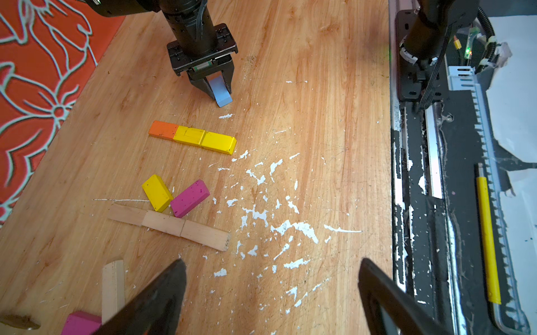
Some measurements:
Operator: Laying a cloth over one half of the frame, right or left, which half leaves the yellow block at (x=157, y=192) uncovered?
Robot: right
Operator: If this photo were turned upside down, which would then appear lower in it: the orange block at (x=163, y=129) or the magenta block at (x=194, y=194)?
Robot: the orange block
